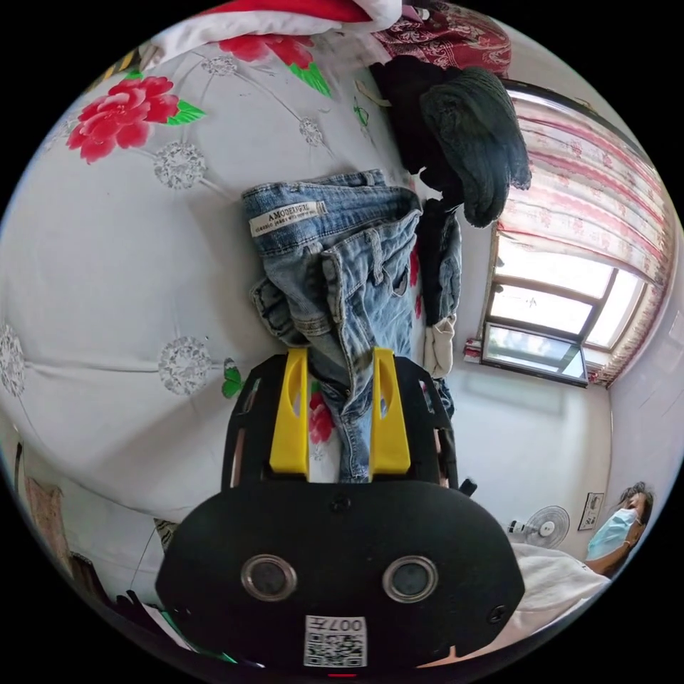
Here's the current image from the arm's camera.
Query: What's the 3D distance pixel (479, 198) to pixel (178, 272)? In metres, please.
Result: 0.441 metres
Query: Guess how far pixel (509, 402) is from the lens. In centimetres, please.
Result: 173.0 centimetres
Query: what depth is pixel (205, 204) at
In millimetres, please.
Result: 95 millimetres
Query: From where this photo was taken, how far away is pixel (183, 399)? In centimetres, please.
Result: 10.8 centimetres
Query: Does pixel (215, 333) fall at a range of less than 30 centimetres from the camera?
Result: yes
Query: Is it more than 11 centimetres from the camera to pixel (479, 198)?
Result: yes
